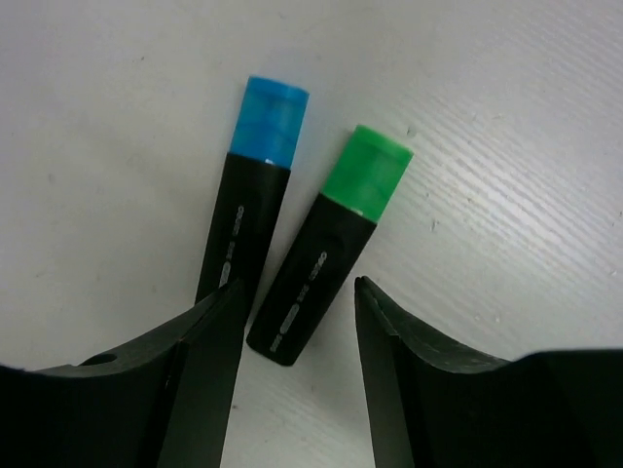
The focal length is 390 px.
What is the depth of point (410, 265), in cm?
16.9
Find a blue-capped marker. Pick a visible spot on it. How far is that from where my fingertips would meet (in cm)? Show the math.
Where the fingertips would meet: at (299, 286), depth ≈ 14.9 cm
Blue-capped marker: at (258, 161), depth ≈ 15.2 cm
Forward = object depth − fingertip depth = 15.2 − 14.9 = 0.3 cm
Right of the fingertips ≈ -1.6 cm
Down from the fingertips ≈ -4.9 cm
Total distance = √(forward² + right² + down²) = √(0.3² + (-1.6)² + (-4.9)²) = 5.2 cm
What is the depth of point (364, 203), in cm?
15.2
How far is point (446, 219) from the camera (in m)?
0.167
